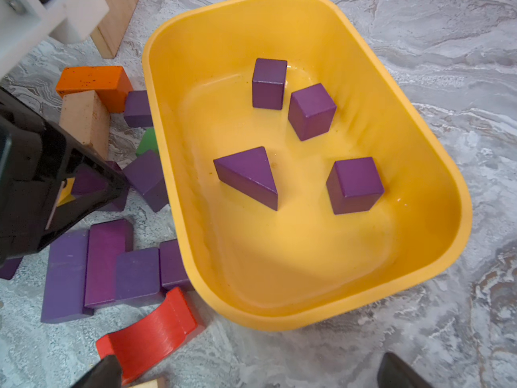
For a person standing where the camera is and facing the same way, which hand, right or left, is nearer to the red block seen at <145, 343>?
left

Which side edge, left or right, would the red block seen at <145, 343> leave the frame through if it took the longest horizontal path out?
right

